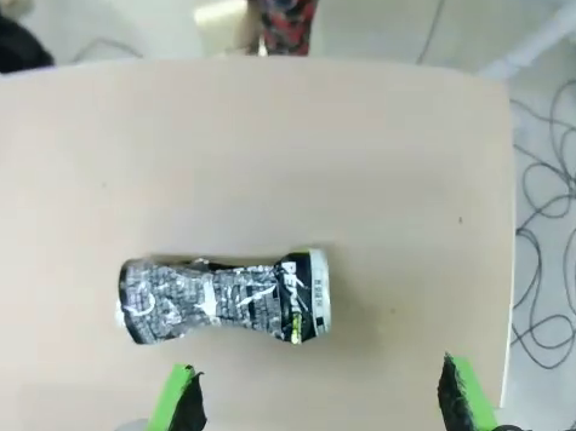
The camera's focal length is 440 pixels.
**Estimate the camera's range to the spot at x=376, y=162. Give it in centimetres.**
31.1 centimeters

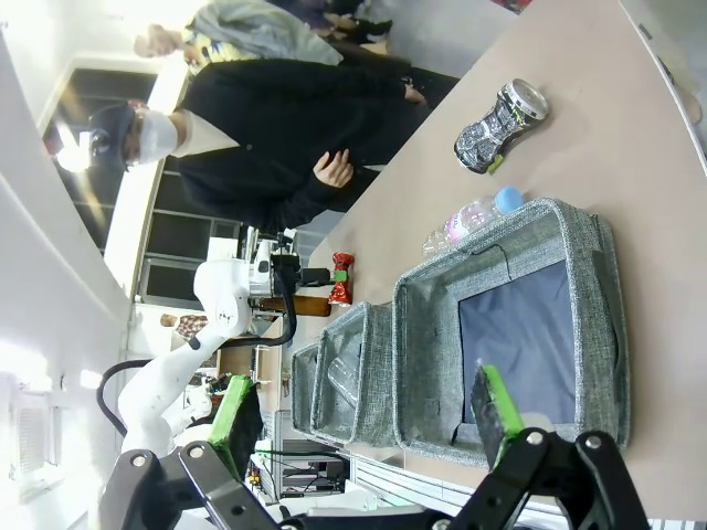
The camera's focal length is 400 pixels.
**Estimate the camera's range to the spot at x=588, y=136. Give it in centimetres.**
34.1 centimeters

